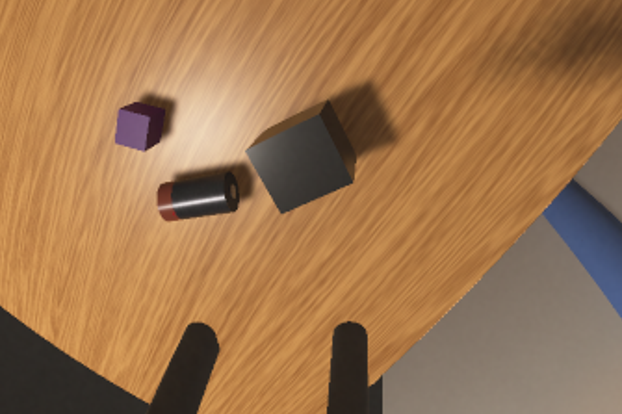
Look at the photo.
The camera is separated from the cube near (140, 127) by 28.9 centimetres.
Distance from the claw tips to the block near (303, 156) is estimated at 16.9 centimetres.
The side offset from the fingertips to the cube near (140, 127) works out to 14.2 centimetres left.
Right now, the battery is 22.5 centimetres from the gripper tips.
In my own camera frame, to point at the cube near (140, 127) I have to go up.
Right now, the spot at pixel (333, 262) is 25.4 centimetres from the gripper tips.
